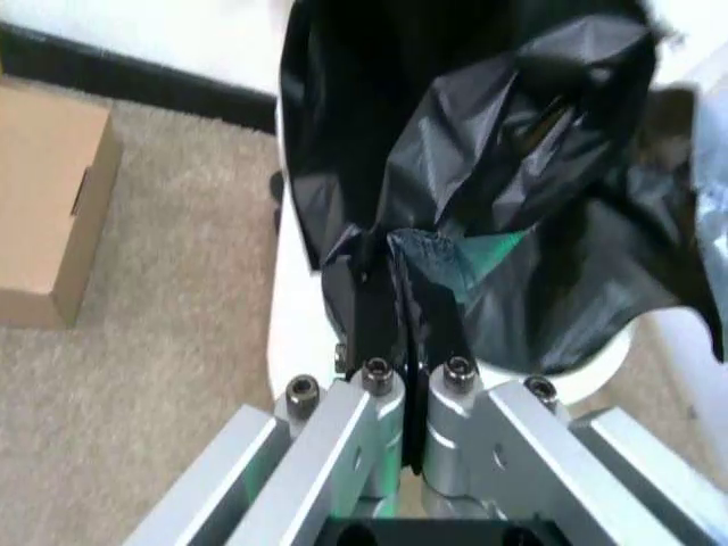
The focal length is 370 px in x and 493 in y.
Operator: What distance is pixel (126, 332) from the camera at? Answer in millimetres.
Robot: The depth is 380 mm.
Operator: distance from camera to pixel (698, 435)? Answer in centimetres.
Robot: It's 59.7 cm away.
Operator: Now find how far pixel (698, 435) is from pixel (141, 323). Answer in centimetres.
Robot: Looks like 82.6 cm.
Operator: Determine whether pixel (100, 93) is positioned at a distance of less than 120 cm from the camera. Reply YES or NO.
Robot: YES
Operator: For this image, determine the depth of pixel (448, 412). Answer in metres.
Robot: Roughly 0.088 m from the viewpoint.
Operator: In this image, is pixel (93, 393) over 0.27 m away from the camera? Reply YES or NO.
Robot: YES
